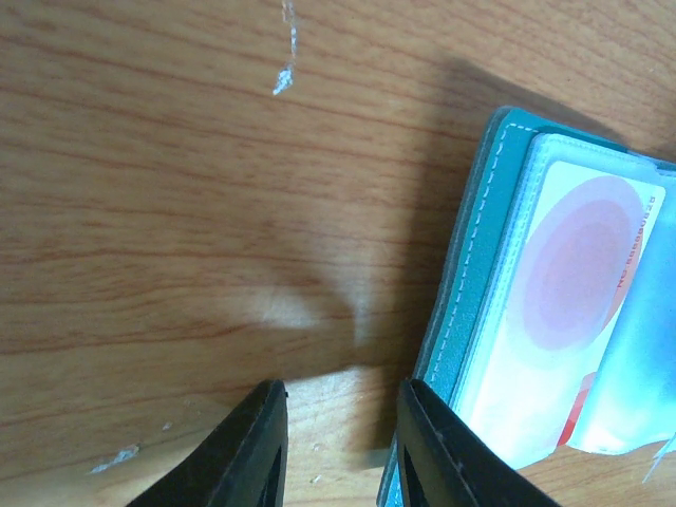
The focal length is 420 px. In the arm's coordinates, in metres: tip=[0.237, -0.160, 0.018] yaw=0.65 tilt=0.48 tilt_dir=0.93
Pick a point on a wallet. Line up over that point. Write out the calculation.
Wallet: pixel (547, 349)
Spot straight below the gripper: (326, 387)
Gap right in the picture ≈ 0.054 m
Gap up in the picture ≈ 0.007 m
Picture right, in the arm's axes = (cos(yaw), sin(yaw)) = (cos(0.65), sin(0.65)) = (0.796, 0.605)
Picture up, in the arm's axes = (-sin(yaw), cos(yaw)) = (-0.605, 0.796)
Move = gap right × picture right + gap up × picture up = 0.054 × (0.796, 0.605) + 0.007 × (-0.605, 0.796) = (0.039, 0.038) m
New position = tip + move = (0.237, -0.160) + (0.039, 0.038) = (0.276, -0.122) m
Length of the move = √(0.039² + 0.038²) = 0.054 m
Lined up before the move (within 0.02 m)? 0.054 ≥ 0.02, so no
